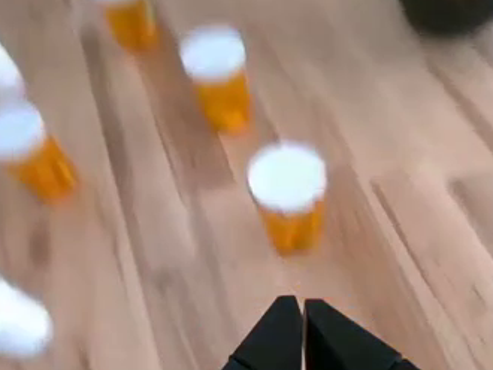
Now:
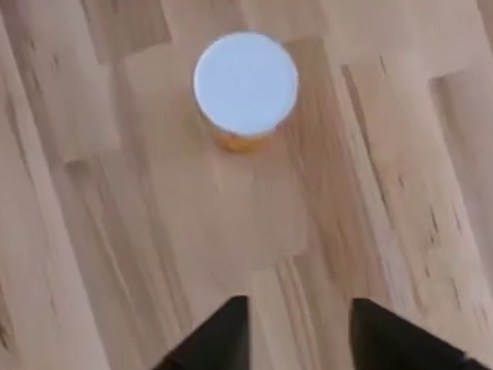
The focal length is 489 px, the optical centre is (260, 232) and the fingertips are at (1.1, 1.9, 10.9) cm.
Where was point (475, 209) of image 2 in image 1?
out of view
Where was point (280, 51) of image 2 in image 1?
[310, 155]
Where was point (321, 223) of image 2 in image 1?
[372, 303]
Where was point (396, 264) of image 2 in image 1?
[450, 334]
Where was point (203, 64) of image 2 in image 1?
[255, 171]
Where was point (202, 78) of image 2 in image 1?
[255, 177]
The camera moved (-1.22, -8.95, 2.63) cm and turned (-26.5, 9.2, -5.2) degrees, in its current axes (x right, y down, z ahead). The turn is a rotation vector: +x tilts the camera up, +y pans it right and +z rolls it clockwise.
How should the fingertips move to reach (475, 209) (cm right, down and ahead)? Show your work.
Match in image 1: out of view, so can't triangulate
Depth by eye ≈ 28.4 cm
Right of the camera = (x - centre x) · depth / focal length = (475 - 260) · 28.4 / 489 = 12.5 cm
Down from the camera = (y - centre y) · depth / focal length = (209 - 232) · 28.4 / 489 = -1.3 cm
Offset = (right, down, depth) - fingertips = (12.5, -1.3, 28.4) - (1.1, 1.9, 10.9) = (11.4, -3.2, 17.5) cm
Between the fingers? no
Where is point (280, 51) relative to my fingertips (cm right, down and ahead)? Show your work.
Match in image 1: (310, 155)
Lens distortion: small
Corrected for the turn = (310, 155) rotated by (26.5, -9.2, 5.2) degrees = (252, -112)
Disparity in y = -112 - 51 = -163 px
Pixels from centre = -112 - 232 = -344 px
Depth = (focal length · move down - pixels from centre · move ahead) / disparity = (489 · (-8.95) - (-344) · 2.63) / (-163) = (-4376.55 - (-904.72)) / (-163) = -3471.83 / (-163) = 21.3 cm
Right of the camera = (x - centre x) · depth / focal length = (280 - 260) · 21.3 / 489 = 0.9 cm
Down from the camera = (y - centre y) · depth / focal length = (51 - 232) · 21.3 / 489 = -7.9 cm
Offset = (right, down, depth) - fingertips = (0.9, -7.9, 21.3) - (1.1, 1.9, 10.9) = (-0.2, -9.8, 10.4) cm
Between the fingers? no
